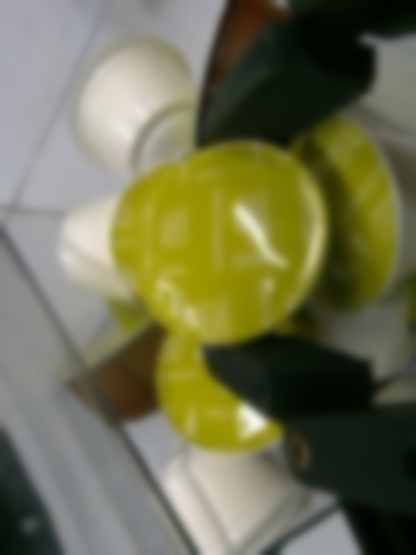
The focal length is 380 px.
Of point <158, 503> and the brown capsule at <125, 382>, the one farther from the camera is the brown capsule at <125, 382>.
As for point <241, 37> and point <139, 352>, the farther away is point <139, 352>.
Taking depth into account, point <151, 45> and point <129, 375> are 12.1cm apart.
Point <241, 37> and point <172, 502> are 14.5cm apart.
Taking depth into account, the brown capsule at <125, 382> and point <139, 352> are 1.2cm apart.
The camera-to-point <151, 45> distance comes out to 13.7cm.
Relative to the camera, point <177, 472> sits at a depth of 12.3cm.
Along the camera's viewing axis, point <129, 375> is 13.8cm out.
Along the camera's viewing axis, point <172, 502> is 12.0cm out.
